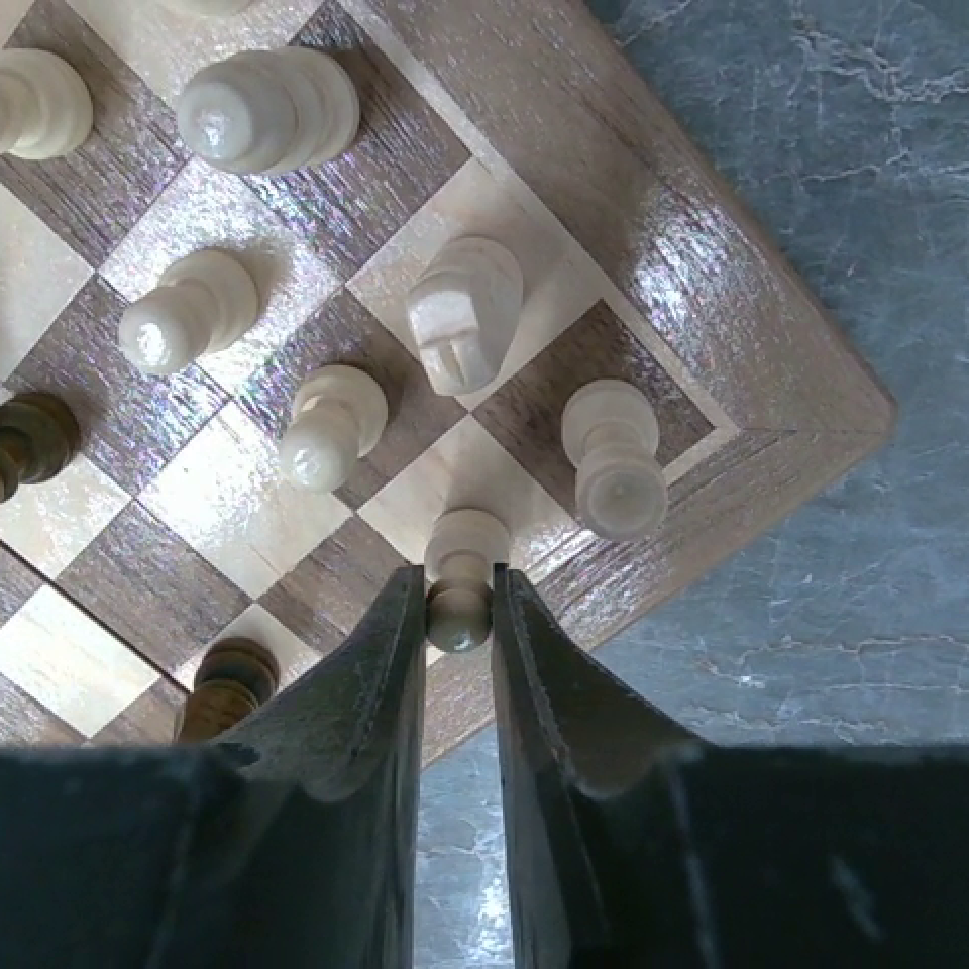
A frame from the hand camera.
Input: Which half of the photo would a careless crop have to discard to lose the dark pawn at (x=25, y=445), right or left?
Output: Left.
Input: In a left-right mirrored copy of this photo, which side shows the dark pawn, right or left?
Output: Right.
